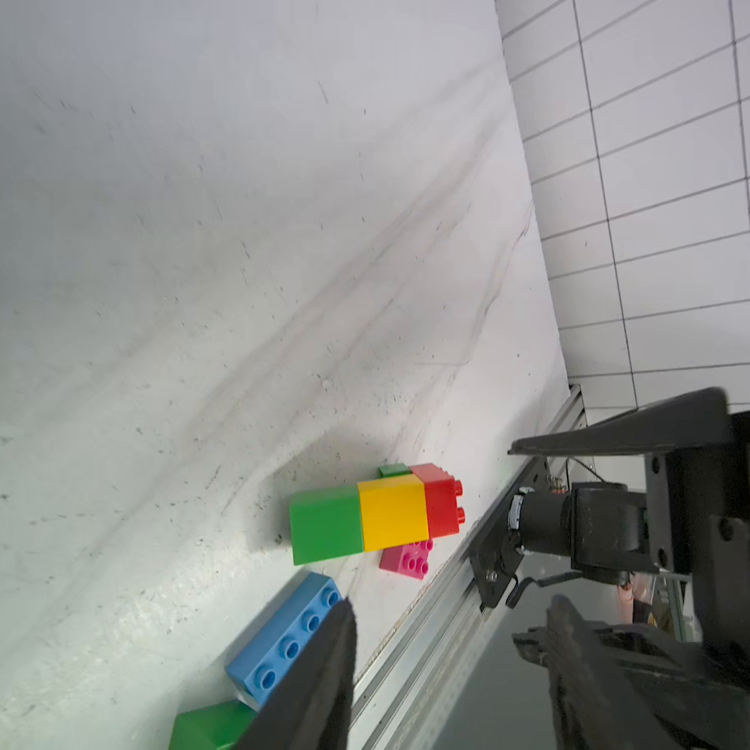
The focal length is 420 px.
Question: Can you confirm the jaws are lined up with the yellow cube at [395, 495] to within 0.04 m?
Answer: nope

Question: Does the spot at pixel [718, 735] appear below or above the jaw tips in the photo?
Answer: below

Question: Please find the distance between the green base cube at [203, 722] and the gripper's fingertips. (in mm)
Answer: 178

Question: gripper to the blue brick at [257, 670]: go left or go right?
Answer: left

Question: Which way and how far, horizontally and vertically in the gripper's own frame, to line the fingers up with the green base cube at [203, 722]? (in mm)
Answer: 108 left / 134 down

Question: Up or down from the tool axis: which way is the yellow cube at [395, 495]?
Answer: down

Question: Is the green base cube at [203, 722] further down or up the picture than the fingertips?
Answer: down

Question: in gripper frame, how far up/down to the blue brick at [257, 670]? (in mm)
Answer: 135 down

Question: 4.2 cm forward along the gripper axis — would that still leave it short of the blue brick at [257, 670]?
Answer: yep

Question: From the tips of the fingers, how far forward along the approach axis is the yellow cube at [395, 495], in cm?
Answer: 12.8

